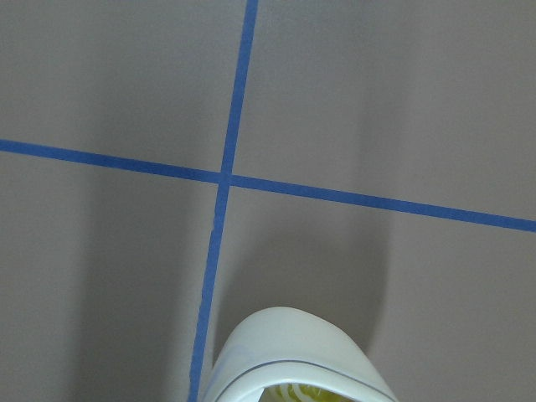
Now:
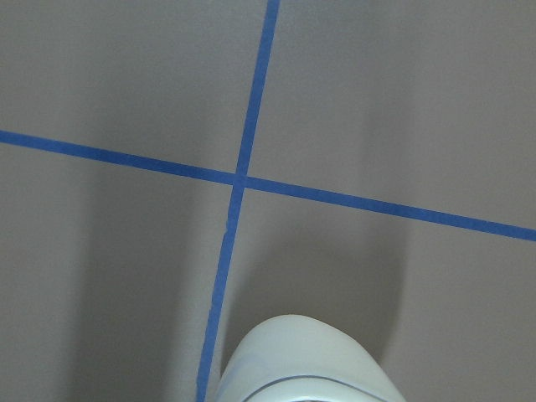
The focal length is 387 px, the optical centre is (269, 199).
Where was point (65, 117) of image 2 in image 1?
[55, 123]
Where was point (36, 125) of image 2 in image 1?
[27, 132]
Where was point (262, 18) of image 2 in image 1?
[241, 22]
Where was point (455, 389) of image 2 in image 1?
[441, 375]
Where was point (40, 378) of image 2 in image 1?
[39, 376]
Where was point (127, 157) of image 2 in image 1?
[116, 159]
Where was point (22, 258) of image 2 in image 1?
[17, 260]
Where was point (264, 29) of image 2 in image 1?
[243, 32]
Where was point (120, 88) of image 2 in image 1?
[106, 94]
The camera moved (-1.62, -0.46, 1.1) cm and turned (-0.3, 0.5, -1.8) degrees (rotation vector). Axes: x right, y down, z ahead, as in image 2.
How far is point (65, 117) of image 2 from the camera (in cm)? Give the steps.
Same point in image 1: (55, 123)
Lens distortion: small
With the camera's turn undone = (55, 123) rotated by (0.3, -0.5, 1.8) degrees = (53, 114)
Shift in x = 53 - 65 = -12 px
Pixels from centre = 53 - 269 = -216 px
Depth = (focal length * move right - pixels from centre * move ahead) / shift = (387 * (-1.62) - (-216) * 1.1) / (-12) = (-626.94 - (-237.6)) / (-12) = -389.34 / (-12) = 32.4 cm
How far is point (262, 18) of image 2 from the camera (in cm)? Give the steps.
Same point in image 1: (241, 22)
Lens distortion: small
With the camera's turn undone = (241, 22) rotated by (0.3, -0.5, 1.8) degrees = (243, 19)
Shift in x = 243 - 262 = -19 px
Pixels from centre = 243 - 269 = -26 px
Depth = (focal length * move right - pixels from centre * move ahead) / shift = (387 * (-1.62) - (-26) * 1.1) / (-19) = (-626.94 - (-28.6)) / (-19) = -598.34 / (-19) = 31.5 cm
